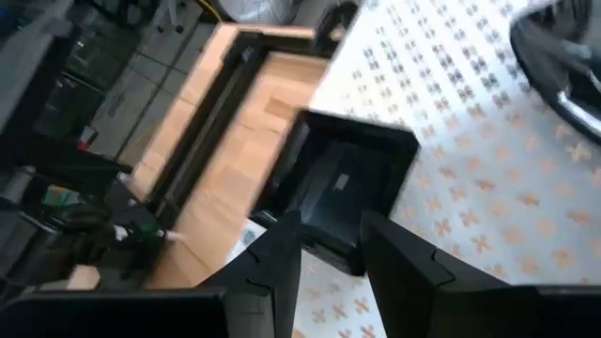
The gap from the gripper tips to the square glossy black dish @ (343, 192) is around 1 in.
